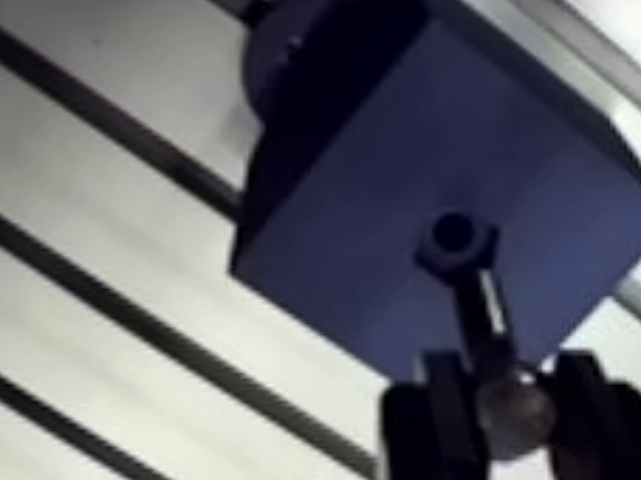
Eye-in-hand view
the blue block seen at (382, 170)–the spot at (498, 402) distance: 8.0 centimetres
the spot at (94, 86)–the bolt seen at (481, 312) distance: 15.1 centimetres
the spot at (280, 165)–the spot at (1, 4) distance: 9.7 centimetres
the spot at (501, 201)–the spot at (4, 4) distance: 15.0 centimetres
